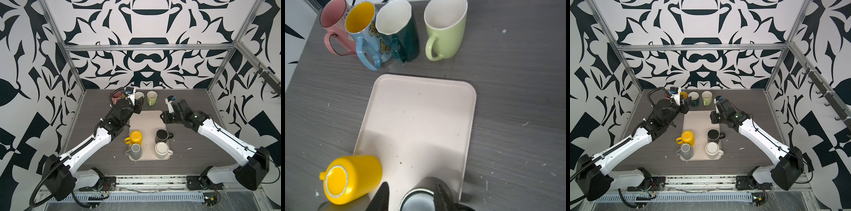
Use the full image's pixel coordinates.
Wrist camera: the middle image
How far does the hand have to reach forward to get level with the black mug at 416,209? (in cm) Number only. 5.1
